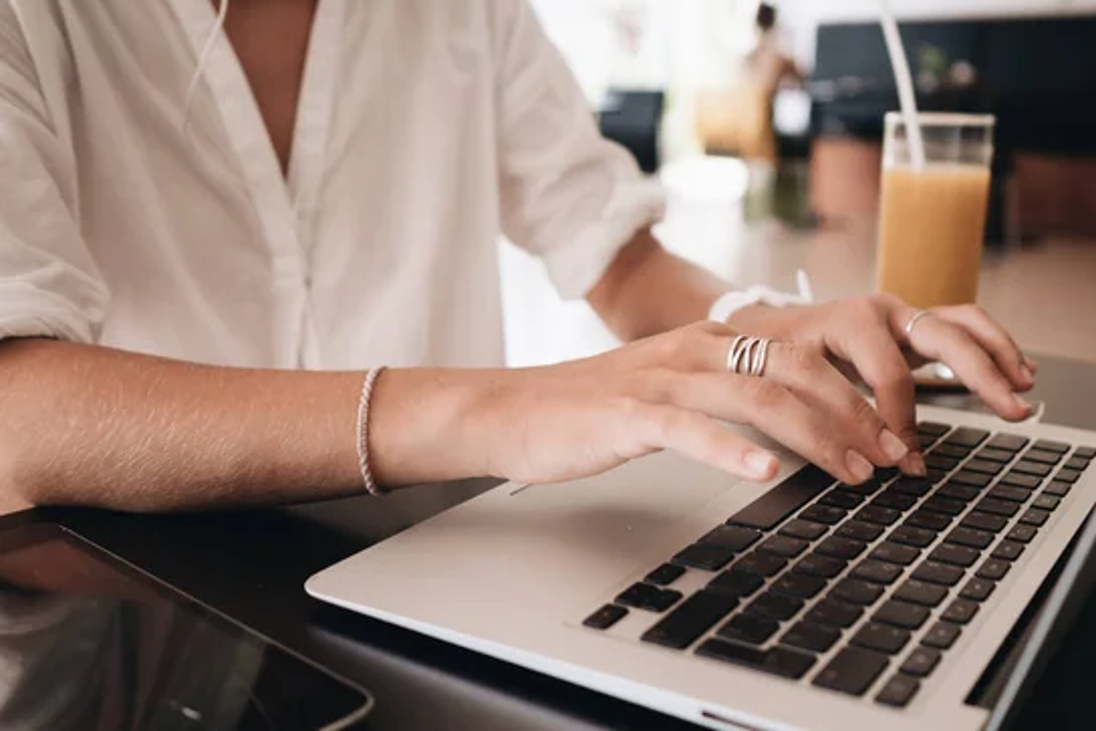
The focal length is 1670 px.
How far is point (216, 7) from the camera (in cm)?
99.5
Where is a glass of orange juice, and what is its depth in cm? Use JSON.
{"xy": [933, 208], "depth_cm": 105.4}
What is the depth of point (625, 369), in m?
0.70
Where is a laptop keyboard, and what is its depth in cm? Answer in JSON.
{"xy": [859, 564], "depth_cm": 62.9}
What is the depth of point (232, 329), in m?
1.02
